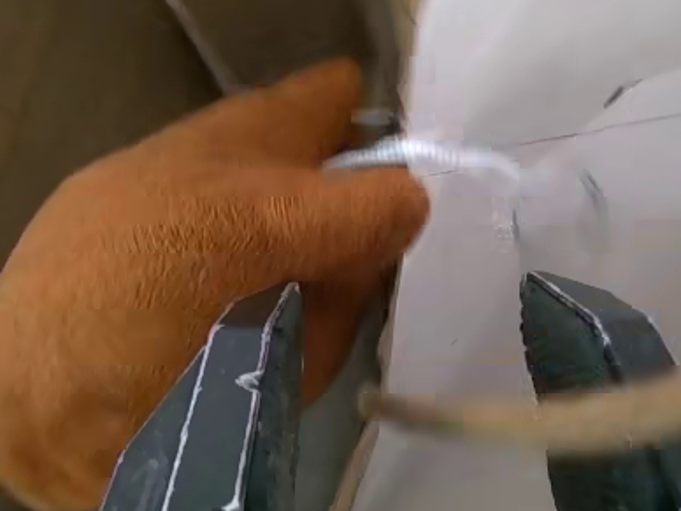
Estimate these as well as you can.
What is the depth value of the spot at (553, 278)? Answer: 94 millimeters
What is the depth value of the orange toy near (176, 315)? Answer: 105 millimeters
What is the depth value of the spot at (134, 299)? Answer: 105 millimeters
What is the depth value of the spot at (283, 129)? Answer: 138 millimeters
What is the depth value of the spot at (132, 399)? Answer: 107 millimeters
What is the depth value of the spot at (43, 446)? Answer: 113 millimeters
